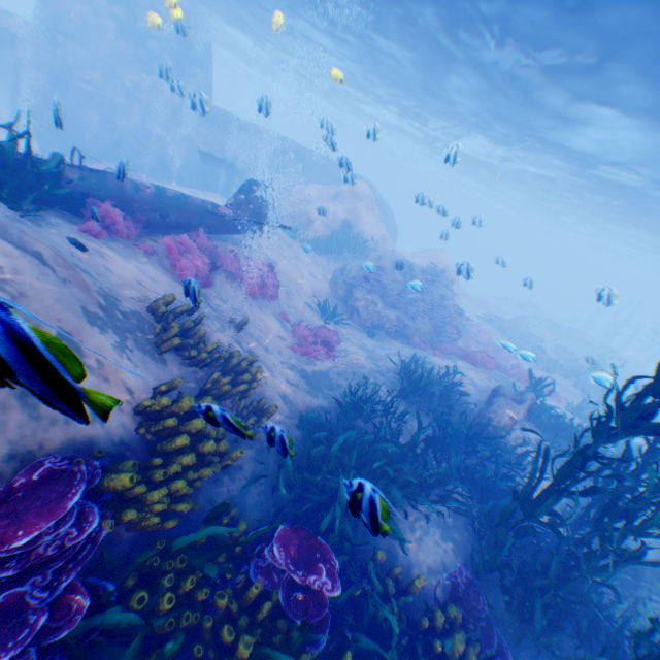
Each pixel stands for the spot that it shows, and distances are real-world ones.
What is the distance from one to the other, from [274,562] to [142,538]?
176 centimetres

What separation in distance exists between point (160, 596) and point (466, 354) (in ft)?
45.6

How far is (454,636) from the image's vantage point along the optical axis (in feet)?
15.3

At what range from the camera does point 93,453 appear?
3857 mm

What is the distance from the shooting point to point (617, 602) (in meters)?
6.23

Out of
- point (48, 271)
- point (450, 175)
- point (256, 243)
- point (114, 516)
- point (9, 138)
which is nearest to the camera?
point (114, 516)

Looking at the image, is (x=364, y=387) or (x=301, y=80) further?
(x=301, y=80)

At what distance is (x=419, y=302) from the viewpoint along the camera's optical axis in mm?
16844

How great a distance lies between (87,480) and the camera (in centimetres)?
318

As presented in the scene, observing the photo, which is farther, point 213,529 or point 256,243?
point 256,243

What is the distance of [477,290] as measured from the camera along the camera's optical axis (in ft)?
160

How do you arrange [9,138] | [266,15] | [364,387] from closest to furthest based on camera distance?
[9,138] < [364,387] < [266,15]

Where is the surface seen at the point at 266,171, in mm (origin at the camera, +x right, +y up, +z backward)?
(-4865, 12142, -25312)

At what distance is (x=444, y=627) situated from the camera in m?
5.04

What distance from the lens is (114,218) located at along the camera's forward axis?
7.69 metres

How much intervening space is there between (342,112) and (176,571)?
4842cm

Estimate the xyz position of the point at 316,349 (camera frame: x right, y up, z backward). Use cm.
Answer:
(-49, -67, -1158)

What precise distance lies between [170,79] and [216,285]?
7.57m

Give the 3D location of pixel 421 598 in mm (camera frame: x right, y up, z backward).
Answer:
(1583, -4659, -5723)

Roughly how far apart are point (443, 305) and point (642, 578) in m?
13.0

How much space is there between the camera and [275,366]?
30.7ft

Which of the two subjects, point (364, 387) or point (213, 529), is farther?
point (364, 387)

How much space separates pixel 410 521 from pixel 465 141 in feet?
105
